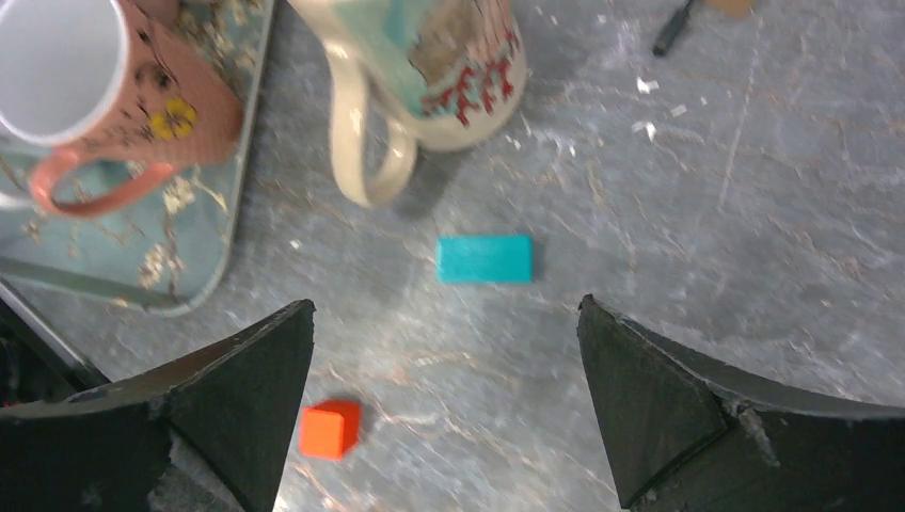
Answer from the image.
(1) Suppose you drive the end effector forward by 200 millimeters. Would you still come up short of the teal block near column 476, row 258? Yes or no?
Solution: no
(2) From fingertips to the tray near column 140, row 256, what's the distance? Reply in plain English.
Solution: The fingertips are 272 millimeters from the tray near column 140, row 256.
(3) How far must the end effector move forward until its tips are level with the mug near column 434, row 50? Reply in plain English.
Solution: Roughly 92 millimeters ahead of the tips.
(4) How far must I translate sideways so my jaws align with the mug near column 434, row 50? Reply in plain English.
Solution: Roughly 4 millimeters left for the mug near column 434, row 50.
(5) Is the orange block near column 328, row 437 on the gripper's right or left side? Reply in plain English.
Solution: left
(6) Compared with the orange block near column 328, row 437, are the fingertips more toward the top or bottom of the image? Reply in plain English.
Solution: The fingertips are nearer the top of the image than the orange block near column 328, row 437.
